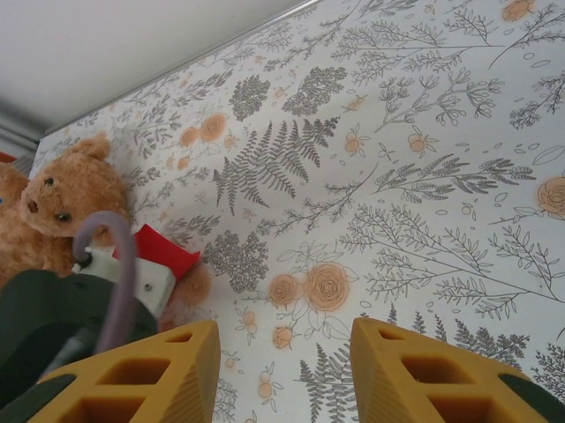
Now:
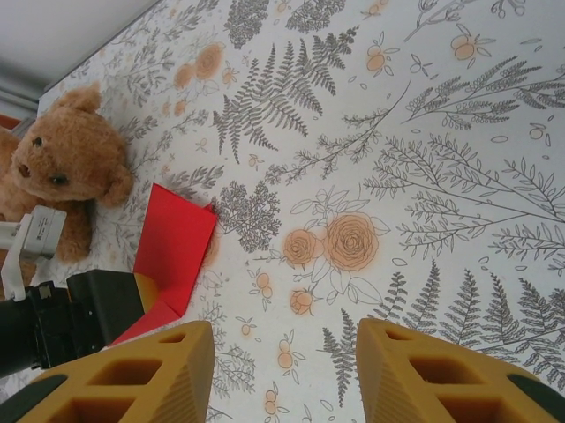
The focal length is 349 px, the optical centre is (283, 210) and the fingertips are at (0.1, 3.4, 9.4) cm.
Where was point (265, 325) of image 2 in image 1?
[248, 358]
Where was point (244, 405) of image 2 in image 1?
out of view
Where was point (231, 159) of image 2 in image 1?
[227, 212]
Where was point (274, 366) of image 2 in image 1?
[254, 396]
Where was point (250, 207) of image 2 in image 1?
[241, 253]
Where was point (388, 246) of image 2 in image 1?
[357, 291]
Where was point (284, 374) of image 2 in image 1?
[263, 403]
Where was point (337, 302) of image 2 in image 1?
[313, 338]
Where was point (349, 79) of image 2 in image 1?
[331, 156]
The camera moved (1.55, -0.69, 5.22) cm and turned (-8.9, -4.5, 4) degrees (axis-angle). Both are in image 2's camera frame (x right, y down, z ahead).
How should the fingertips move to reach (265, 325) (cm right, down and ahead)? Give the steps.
Same point in image 1: (248, 358)
Lens distortion: small
Corrected for the turn = (248, 358) rotated by (8.9, 4.5, -4) degrees = (285, 298)
Parallax in y = 298 − 325 = -27 px
Pixels from centre = 298 − 210 = 88 px
Depth = (focal length × move down − pixels from centre × move ahead) ÷ parallax = (349 × (-0.69) − 88 × 5.22) ÷ (-27) = (-240.81 − 459.36) ÷ (-27) = -700.17 ÷ (-27) = 25.9 cm
Right of the camera = (x − centre x) × depth ÷ focal length = (265 − 283) × 25.9 ÷ 349 = -1.3 cm
Down from the camera = (y − centre y) × depth ÷ focal length = (325 − 210) × 25.9 ÷ 349 = 8.5 cm
From the fingertips = (right, down, depth) − fingertips = (-1.3, 8.5, 25.9) − (0.1, 3.4, 9.4) = (-1.4, 5.1, 16.5) cm
Would closing now pinch that exact spot? no
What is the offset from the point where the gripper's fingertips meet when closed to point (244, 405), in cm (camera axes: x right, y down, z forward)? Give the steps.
Same point in image 1: out of view, so can't triangulate
Depth by eye ≈ 26.6 cm
Right of the camera = (x − centre x) × depth ÷ focal length = (244 − 283) × 26.6 ÷ 349 = -3.0 cm
Down from the camera = (y − centre y) × depth ÷ focal length = (405 − 210) × 26.6 ÷ 349 = 14.9 cm
From the fingertips = (right, down, depth) − fingertips = (-3.0, 14.9, 26.6) − (0.1, 3.4, 9.4) = (-3.1, 11.5, 17.2) cm
Would closing now pinch that exact spot? no
